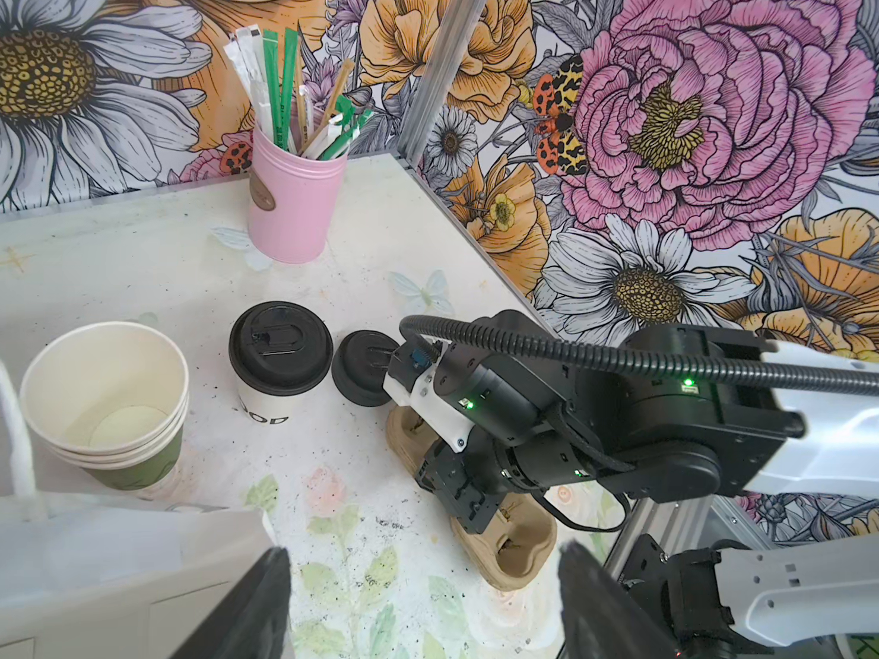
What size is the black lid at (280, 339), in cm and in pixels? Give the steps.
Physical span ≈ 8.1 cm
Edge pixels: (280, 301), (280, 395)
Span in the image = 395 - 301 = 94 px
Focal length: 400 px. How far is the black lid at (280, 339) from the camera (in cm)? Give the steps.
Distance from the camera = focal length · physical span / span in the image = 400 · 8.1 / 94 = 34.5 cm
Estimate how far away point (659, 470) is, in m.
0.200
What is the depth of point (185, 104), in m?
0.496
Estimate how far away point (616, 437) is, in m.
0.220
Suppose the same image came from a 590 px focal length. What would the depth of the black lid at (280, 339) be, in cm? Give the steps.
Distance from the camera = focal length · physical span / span in the image = 590 · 8.1 / 94 = 50.8 cm
